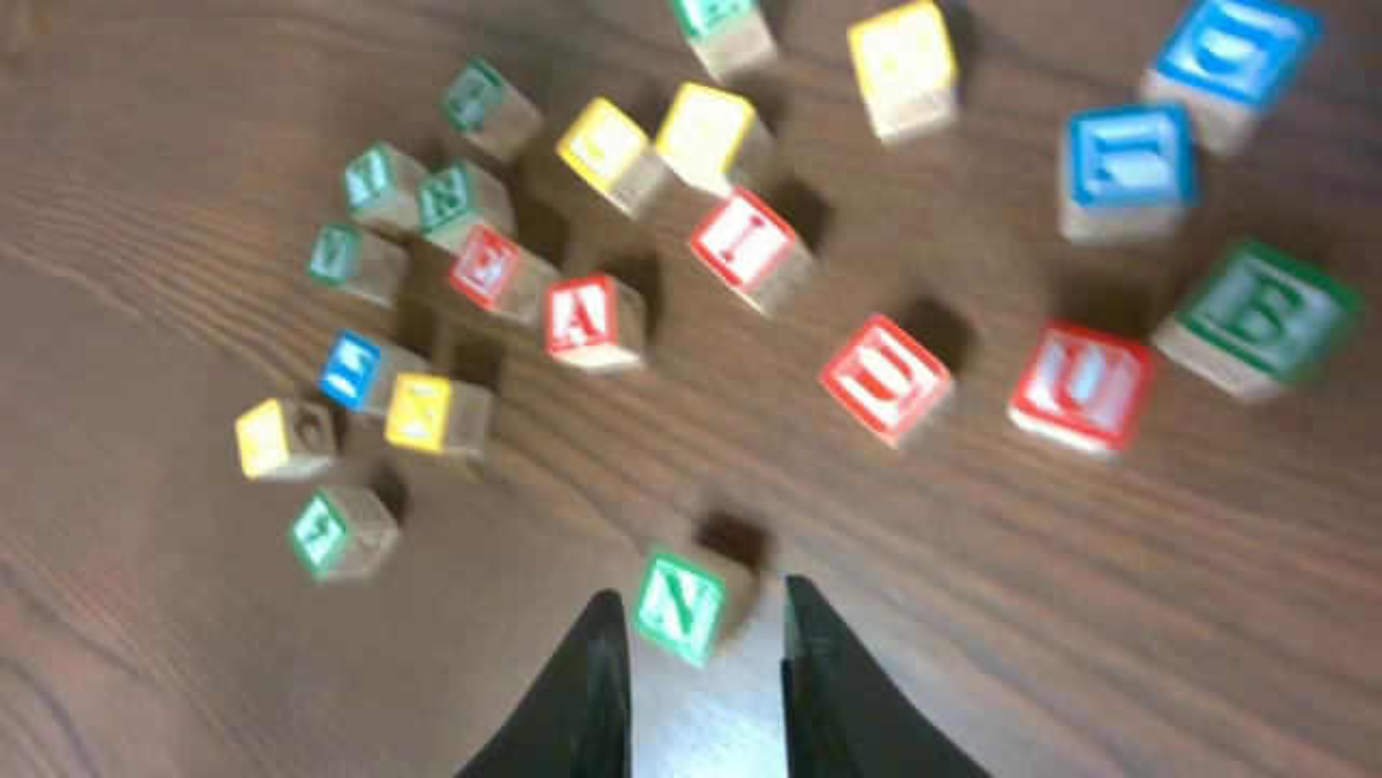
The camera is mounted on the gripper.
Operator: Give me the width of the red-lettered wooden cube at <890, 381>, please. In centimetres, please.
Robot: Maybe 3.5 centimetres.
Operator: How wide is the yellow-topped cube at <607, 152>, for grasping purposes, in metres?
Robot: Approximately 0.029 metres.
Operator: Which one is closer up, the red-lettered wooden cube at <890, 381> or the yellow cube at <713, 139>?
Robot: It looks like the red-lettered wooden cube is nearer.
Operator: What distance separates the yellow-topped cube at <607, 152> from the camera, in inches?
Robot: Its depth is about 11.1 inches.
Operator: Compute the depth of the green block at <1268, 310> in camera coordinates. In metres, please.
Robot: Somewhere near 0.188 metres.
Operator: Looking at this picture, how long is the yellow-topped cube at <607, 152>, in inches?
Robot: Roughly 1.7 inches at its longest.
